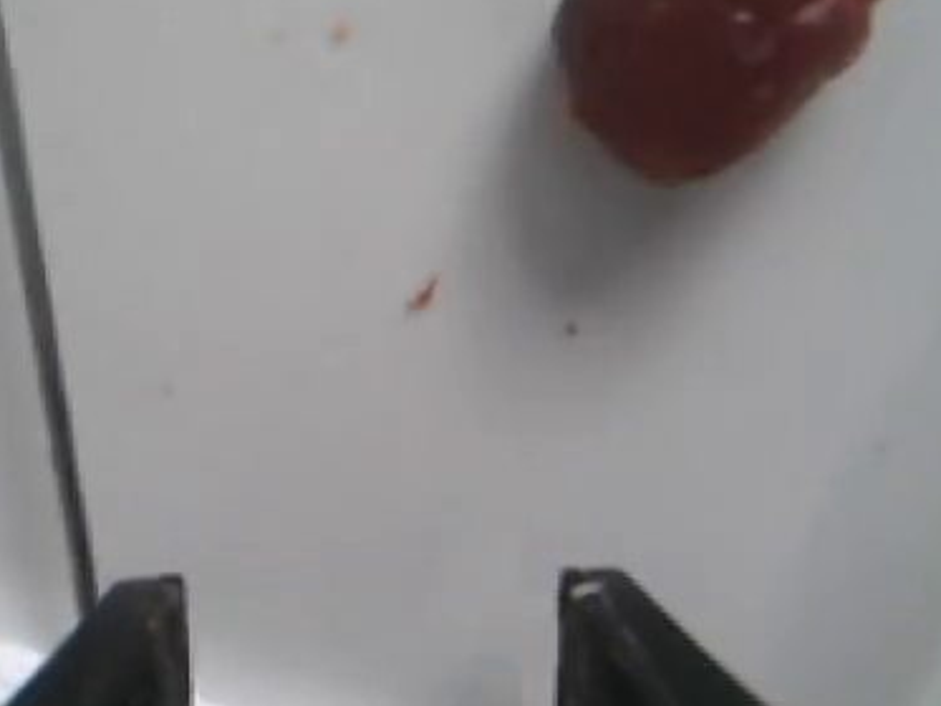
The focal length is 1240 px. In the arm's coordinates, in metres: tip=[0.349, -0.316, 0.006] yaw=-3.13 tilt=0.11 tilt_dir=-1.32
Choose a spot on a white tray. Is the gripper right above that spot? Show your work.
White tray: at (846, 392)
Spot straight below the gripper: (375, 578)
Offset right in the image ≈ 0.049 m
Offset up in the image ≈ 0.022 m
Image right, in the arm's axes = (cos(yaw), sin(yaw)) = (cos(-3.13), sin(-3.13)) = (-1.000, -0.012)
Image up, in the arm's axes = (-sin(yaw), cos(yaw)) = (0.012, -1.000)
Move = offset right × image right + offset up × image up = 0.049 × (-1.000, -0.012) + 0.022 × (0.012, -1.000) = (-0.049, -0.023) m
New position = tip + move = (0.349, -0.316) + (-0.049, -0.023) = (0.300, -0.339) m
Length of the move = √((-0.049)² + (-0.023)²) = 0.054 m
Lined up (within 0.02 m)? 0.054 ≥ 0.02, so no
